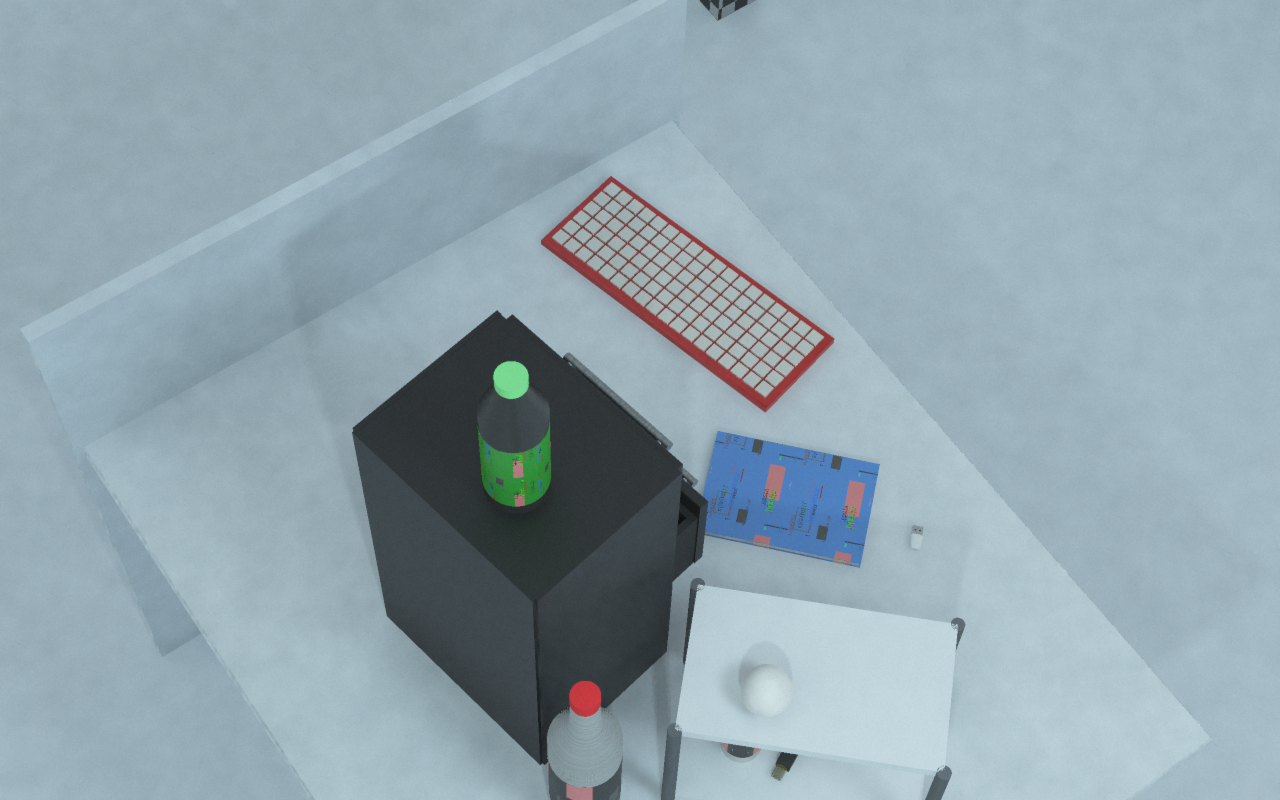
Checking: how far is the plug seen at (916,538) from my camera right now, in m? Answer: Roughly 2.49 metres
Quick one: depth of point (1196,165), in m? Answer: Roughly 3.52 metres
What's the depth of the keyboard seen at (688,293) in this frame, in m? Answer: Roughly 2.64 metres
